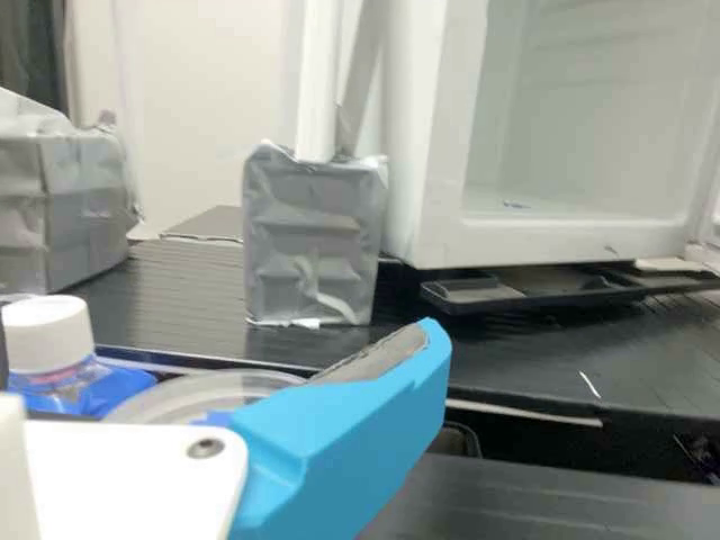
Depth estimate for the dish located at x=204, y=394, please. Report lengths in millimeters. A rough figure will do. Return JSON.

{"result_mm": 209}

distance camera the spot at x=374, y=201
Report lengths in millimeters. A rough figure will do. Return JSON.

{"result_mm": 321}

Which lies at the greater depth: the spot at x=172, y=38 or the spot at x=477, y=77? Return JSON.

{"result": "spot at x=172, y=38"}

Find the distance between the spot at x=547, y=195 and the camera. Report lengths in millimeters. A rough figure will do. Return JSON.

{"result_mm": 588}

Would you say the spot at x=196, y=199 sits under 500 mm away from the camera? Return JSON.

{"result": false}

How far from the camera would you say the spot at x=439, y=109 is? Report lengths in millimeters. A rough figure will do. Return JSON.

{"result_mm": 318}

